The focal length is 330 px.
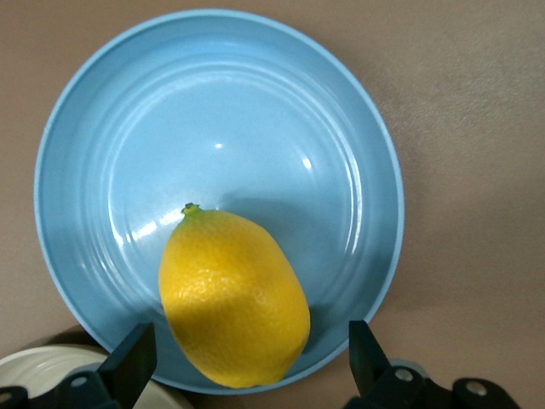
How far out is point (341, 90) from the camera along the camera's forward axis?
6.14 inches

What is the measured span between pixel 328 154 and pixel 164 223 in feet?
0.336

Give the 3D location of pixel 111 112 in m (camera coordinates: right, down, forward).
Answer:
(-0.092, -0.052, 0.185)

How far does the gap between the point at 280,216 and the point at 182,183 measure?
60mm

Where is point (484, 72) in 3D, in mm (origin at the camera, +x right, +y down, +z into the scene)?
(105, -67, 163)

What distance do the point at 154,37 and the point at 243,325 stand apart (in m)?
0.145

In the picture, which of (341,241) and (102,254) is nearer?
(341,241)

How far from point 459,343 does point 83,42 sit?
0.280 m

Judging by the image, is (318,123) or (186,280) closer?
(186,280)

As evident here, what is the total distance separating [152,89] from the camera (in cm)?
18.2

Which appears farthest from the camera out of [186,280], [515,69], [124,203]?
[124,203]

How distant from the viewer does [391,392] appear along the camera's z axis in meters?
0.095

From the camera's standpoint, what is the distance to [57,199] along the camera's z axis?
0.611 feet

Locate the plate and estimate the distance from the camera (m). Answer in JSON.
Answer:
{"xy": [127, 119], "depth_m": 0.187}

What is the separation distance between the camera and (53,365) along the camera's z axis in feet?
0.685

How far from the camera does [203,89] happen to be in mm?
180

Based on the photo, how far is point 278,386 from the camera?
6.72 inches

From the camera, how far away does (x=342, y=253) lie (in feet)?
0.570
